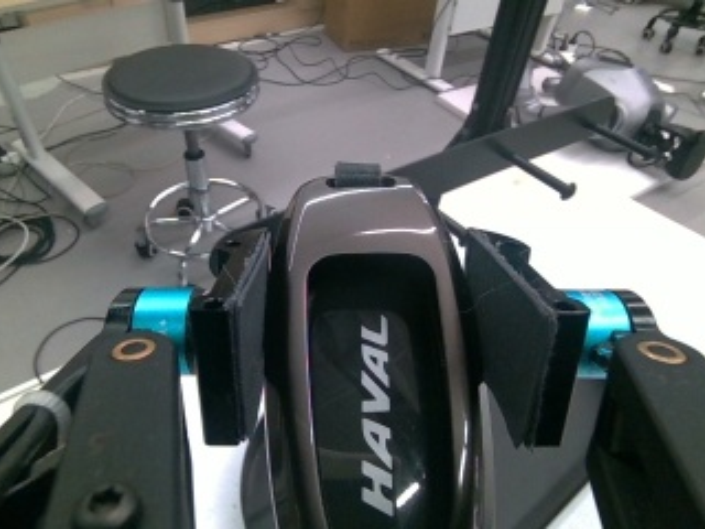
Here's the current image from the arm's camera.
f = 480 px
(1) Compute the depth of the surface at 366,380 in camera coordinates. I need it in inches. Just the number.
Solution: 3.6
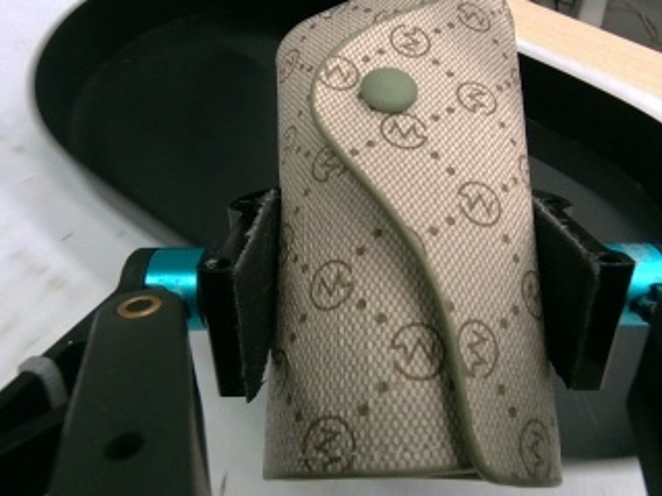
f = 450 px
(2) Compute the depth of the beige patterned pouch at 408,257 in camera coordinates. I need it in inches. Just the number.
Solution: 3.4
